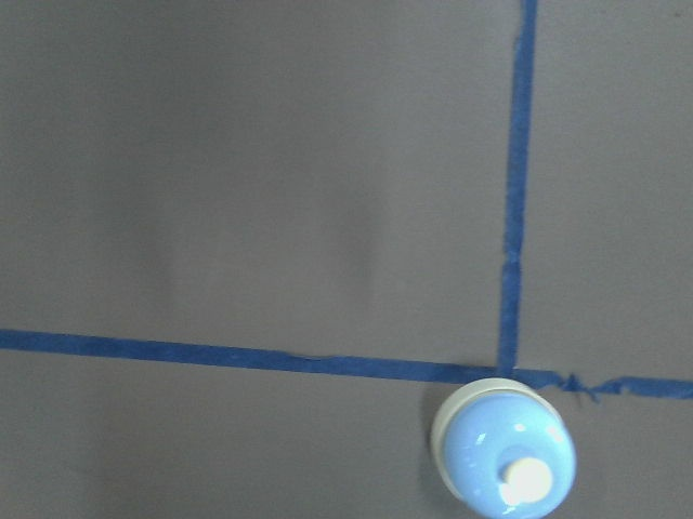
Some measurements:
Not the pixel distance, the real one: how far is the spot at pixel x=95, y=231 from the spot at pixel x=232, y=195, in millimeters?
~69 mm

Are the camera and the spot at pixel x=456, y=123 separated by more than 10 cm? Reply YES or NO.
YES

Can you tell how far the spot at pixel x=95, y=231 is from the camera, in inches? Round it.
~10 in

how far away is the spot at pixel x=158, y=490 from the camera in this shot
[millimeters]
~253 mm

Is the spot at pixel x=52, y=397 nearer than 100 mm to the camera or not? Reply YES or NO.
NO

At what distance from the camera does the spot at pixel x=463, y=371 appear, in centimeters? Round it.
~25 cm

